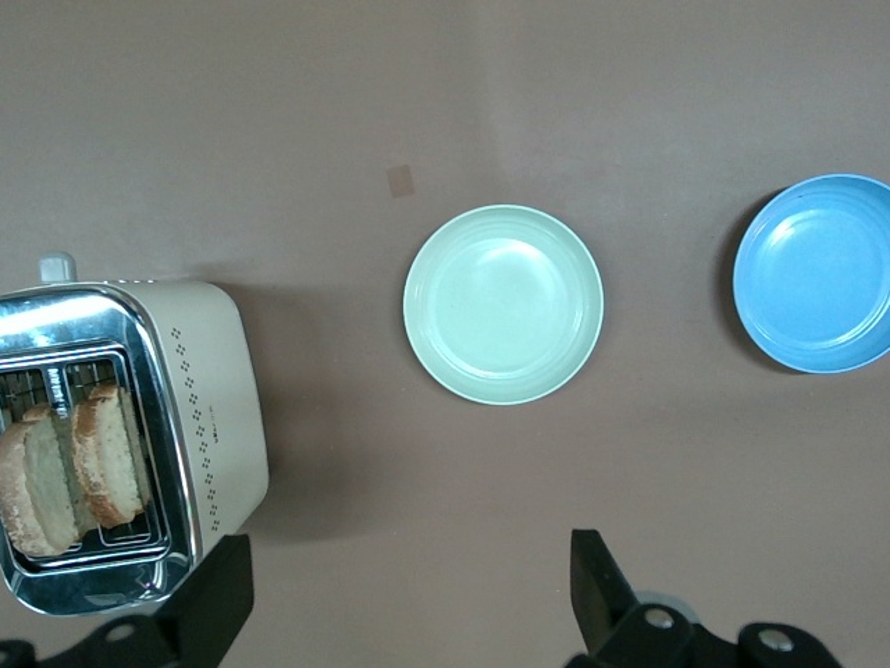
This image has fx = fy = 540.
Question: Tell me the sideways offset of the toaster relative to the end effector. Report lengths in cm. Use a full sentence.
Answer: Lining my fingers up with the toaster takes a sideways move of 20.3 cm left.

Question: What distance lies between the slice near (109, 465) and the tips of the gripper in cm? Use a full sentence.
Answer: The gap from the gripper tips to the slice near (109, 465) is around 30.5 cm.

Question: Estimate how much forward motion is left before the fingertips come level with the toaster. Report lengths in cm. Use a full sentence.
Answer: The along-axis distance from the fingertips to the toaster works out to 24.1 cm.

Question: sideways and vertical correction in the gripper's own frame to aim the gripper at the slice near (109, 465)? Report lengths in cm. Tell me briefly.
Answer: Go 22.5 cm left and 4.2 cm down.

